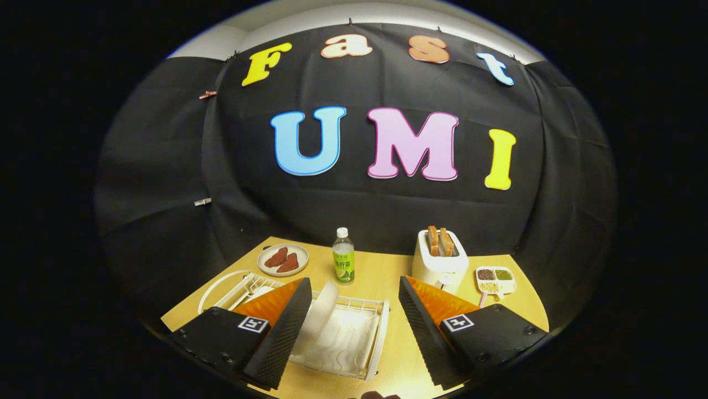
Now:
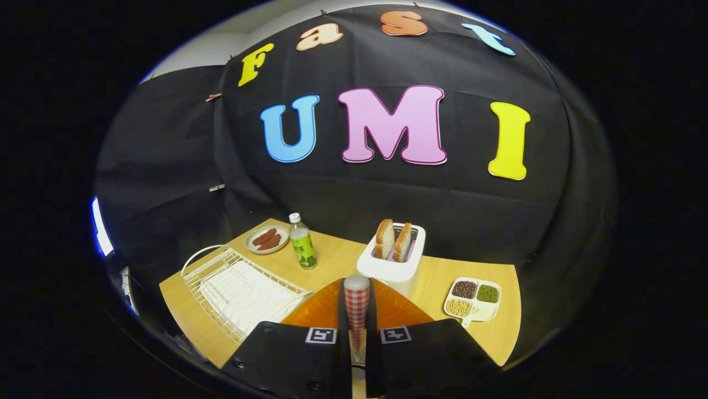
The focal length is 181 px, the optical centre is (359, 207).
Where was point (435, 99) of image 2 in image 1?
[451, 126]
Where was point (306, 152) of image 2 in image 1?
[327, 165]
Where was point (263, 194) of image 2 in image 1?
[258, 210]
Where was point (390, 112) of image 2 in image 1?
[415, 133]
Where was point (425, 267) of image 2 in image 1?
hidden
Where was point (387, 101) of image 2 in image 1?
[413, 123]
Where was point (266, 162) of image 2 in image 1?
[269, 174]
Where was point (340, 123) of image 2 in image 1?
[367, 139]
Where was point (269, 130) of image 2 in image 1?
[281, 138]
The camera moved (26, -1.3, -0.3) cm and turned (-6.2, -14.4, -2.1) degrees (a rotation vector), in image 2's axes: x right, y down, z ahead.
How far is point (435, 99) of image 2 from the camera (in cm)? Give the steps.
In image 1: (451, 126)
Lens distortion: too large to triangulate
Depth by eye ≈ 42.5 cm
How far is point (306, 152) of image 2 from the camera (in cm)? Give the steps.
In image 1: (327, 165)
Lens distortion: too large to triangulate
Depth by eye ≈ 67.6 cm
